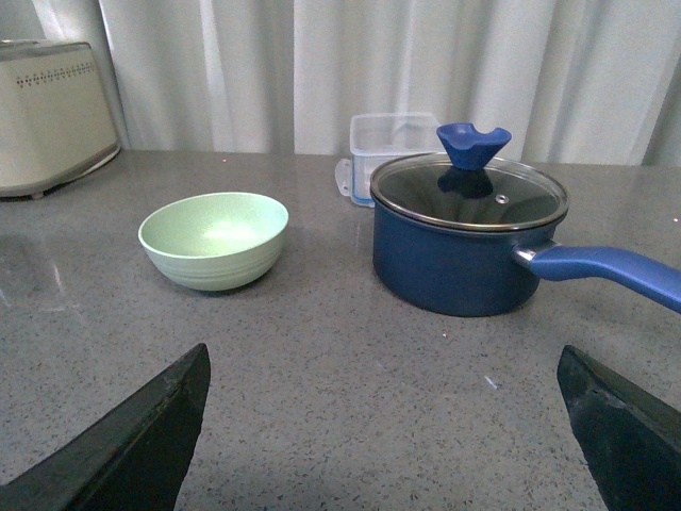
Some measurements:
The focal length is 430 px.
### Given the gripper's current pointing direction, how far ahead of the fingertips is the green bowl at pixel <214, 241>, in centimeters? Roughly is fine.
~32 cm

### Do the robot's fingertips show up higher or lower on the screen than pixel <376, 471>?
higher

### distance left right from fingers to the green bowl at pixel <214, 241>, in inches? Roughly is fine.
6 in to the left

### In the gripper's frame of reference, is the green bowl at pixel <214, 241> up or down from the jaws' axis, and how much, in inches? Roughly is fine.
5 in down

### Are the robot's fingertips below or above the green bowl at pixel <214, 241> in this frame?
below

